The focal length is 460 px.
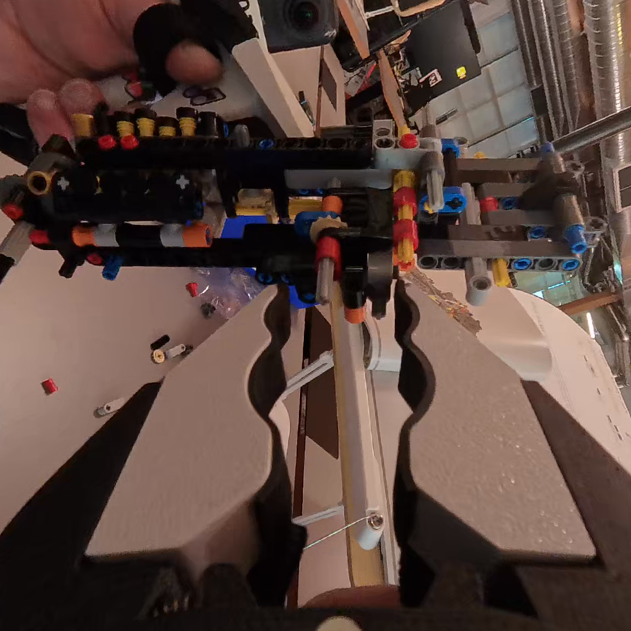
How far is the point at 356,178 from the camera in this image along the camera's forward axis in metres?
0.16

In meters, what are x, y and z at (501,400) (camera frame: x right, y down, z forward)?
(0.037, 0.016, 0.086)

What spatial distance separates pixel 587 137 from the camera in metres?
1.08

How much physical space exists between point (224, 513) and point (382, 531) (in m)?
0.29

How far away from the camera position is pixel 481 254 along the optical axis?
0.15m

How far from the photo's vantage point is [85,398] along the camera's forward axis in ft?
1.19

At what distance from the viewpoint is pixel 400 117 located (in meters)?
4.29

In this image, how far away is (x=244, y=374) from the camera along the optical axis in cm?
9.4

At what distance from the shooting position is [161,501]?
7.0 cm

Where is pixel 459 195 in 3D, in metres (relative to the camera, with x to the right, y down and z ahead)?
(0.050, -0.041, 0.155)

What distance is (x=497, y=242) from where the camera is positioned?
0.15 meters

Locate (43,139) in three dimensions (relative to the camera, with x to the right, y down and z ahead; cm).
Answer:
(-12.1, -7.9, 21.7)

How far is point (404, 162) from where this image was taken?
15.4cm
